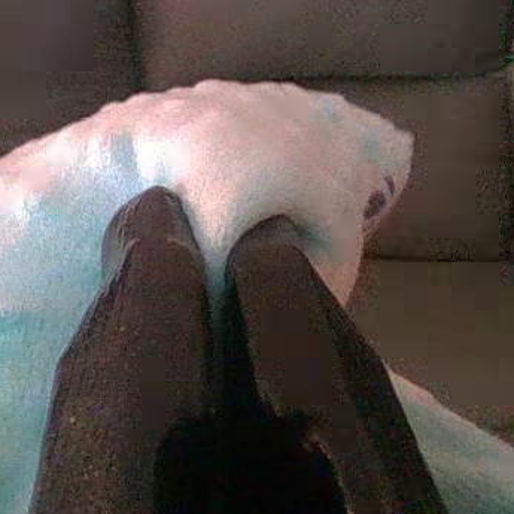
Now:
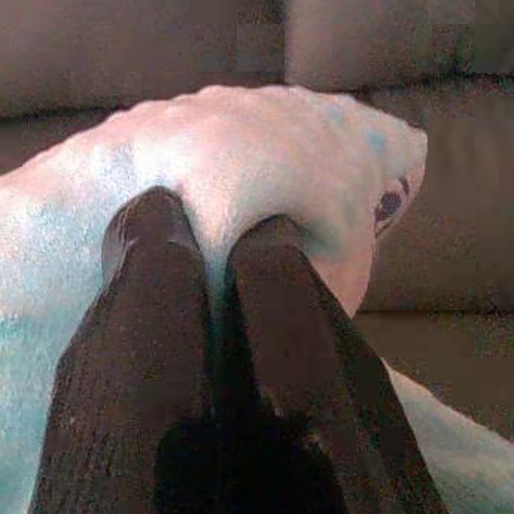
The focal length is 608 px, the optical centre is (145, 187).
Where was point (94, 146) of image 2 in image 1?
moved
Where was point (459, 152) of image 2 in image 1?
out of view
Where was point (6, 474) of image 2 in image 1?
moved
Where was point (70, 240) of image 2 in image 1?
moved
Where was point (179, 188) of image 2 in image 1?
moved
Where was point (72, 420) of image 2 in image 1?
on the gripper
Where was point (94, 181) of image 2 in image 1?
moved
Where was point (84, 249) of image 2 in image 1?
moved
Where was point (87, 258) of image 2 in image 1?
moved
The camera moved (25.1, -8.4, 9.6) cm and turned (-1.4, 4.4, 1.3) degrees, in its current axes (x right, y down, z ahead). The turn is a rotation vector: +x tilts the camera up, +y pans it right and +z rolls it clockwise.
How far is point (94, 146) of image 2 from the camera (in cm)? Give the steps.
Same point in image 1: it moved, so can't triangulate
Depth by eye ≈ 13.6 cm
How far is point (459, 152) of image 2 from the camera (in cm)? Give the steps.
Same point in image 1: out of view, so can't triangulate
Depth by eye ≈ 67.3 cm
